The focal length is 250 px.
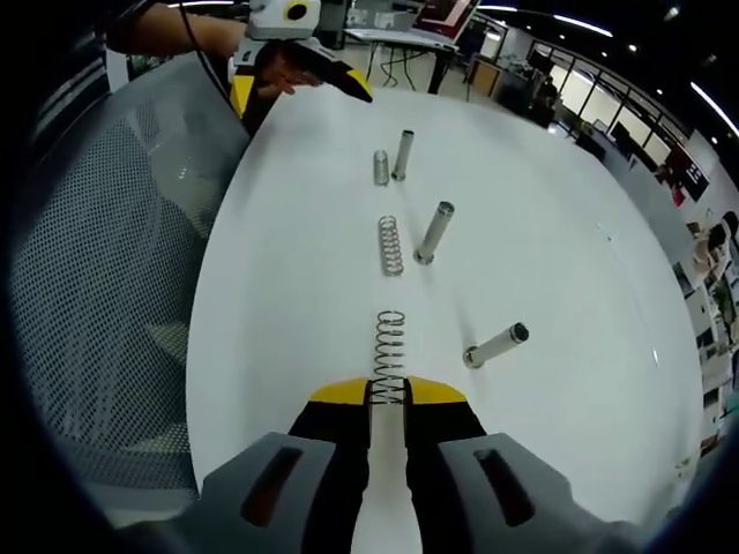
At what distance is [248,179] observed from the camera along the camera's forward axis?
0.232m

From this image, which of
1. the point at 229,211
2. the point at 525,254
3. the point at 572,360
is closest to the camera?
the point at 572,360

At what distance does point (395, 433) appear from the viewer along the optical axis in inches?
4.99

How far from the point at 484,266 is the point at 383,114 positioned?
1.090ft

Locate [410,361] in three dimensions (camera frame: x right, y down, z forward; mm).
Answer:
(20, 58, 154)

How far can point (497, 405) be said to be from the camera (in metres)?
0.142

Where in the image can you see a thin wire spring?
(390, 341)

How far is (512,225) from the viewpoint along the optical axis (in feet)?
0.819

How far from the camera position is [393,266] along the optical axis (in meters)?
0.193

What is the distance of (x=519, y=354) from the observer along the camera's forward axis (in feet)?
0.543

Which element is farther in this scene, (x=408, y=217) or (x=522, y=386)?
(x=408, y=217)

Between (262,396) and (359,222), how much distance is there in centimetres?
16.1

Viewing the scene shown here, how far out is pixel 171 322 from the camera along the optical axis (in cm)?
15.1

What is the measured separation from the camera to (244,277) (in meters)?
0.169

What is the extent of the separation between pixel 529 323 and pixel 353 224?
0.179 m

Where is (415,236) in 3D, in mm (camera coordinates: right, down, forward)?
(32, -34, 216)

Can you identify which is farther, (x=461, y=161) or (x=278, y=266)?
(x=461, y=161)

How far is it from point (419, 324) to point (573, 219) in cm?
33.6
